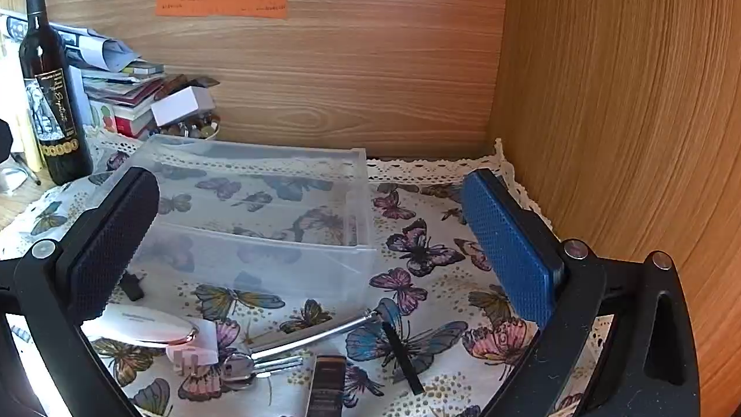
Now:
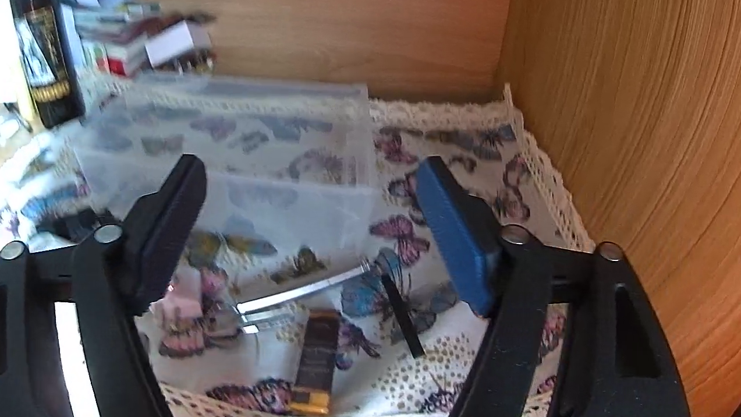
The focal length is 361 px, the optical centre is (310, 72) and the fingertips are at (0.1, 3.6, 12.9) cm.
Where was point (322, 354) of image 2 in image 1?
[330, 394]
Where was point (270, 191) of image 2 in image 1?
[276, 249]
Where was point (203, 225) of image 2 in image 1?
[213, 280]
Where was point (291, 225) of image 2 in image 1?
[297, 280]
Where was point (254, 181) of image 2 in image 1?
[260, 240]
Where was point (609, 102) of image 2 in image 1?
[592, 154]
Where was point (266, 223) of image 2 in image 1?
[273, 278]
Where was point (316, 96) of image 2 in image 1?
[316, 157]
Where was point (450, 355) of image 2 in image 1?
[448, 391]
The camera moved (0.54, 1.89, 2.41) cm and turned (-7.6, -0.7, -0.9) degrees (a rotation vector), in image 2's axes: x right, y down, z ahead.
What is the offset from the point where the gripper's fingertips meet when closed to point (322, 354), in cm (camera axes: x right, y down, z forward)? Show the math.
Match in image 1: (330, 394)
Lens distortion: too large to triangulate
Depth ≈ 17.7 cm
Right of the camera ≈ 0.8 cm
Down from the camera ≈ 17.9 cm
From the fingertips = (right, down, depth) - fingertips = (0.8, 17.9, 17.7) - (0.1, 3.6, 12.9) = (0.7, 14.3, 4.8) cm
Between the fingers? no
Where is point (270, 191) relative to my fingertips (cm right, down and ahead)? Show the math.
Match in image 1: (276, 249)
Lens distortion: too large to triangulate
Depth ≈ 24.8 cm
Right of the camera ≈ -2.8 cm
Down from the camera ≈ 8.5 cm
From the fingertips = (right, down, depth) - fingertips = (-2.8, 8.5, 24.8) - (0.1, 3.6, 12.9) = (-2.9, 4.9, 11.9) cm
Between the fingers? no
